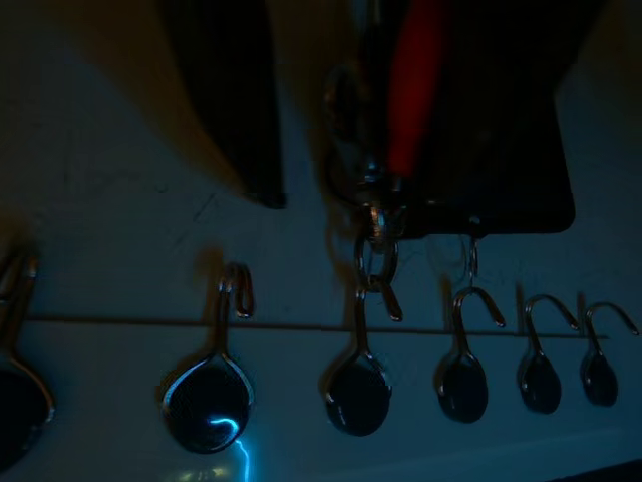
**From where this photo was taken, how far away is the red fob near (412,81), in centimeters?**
I'd estimate 7.2 cm.

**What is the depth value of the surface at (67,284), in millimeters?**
I'd say 84 mm.

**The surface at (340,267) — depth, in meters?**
0.117 m.

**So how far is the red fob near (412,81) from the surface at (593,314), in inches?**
Somewhere around 6.4 in.

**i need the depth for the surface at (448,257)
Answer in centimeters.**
About 14.0 cm.

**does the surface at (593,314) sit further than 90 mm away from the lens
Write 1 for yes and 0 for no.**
1

